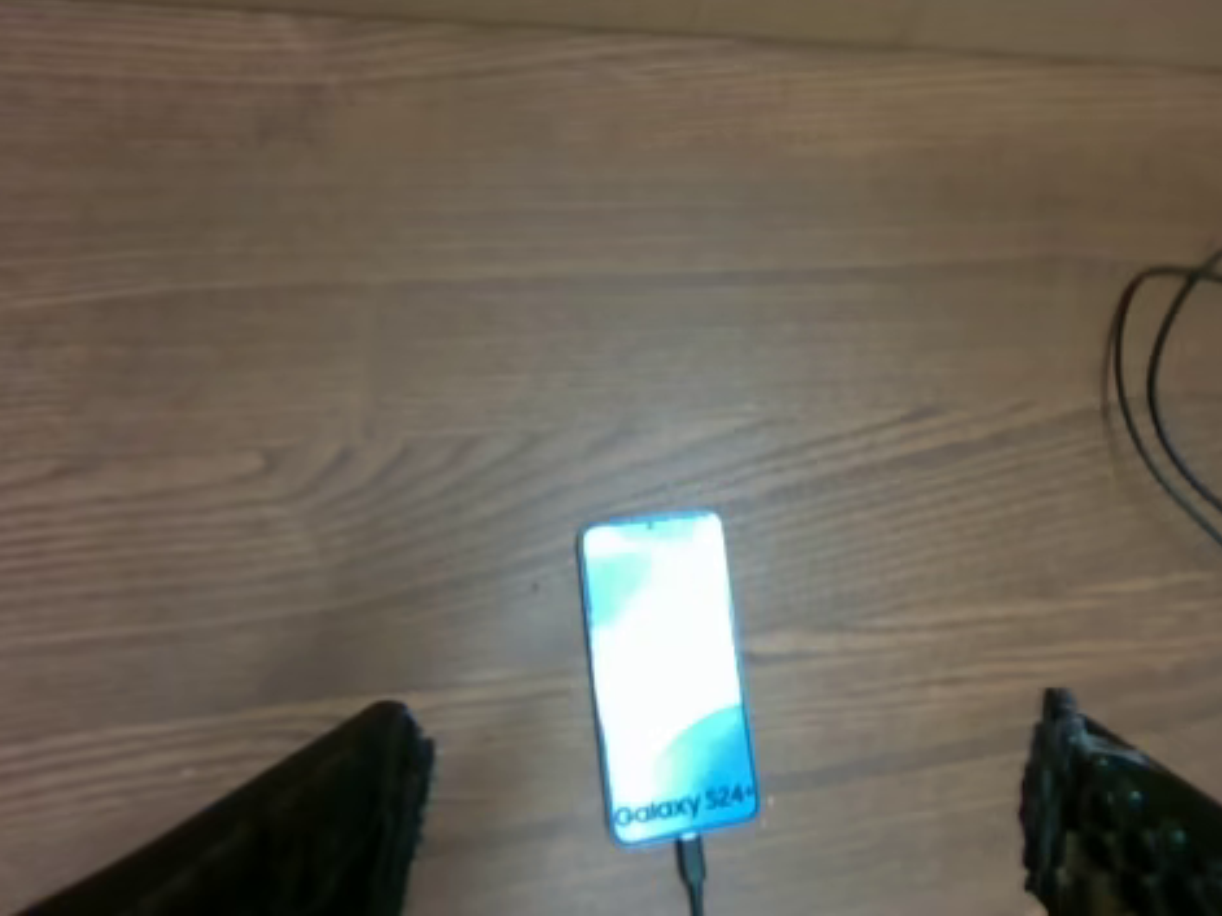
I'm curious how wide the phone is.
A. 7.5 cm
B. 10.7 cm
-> A.
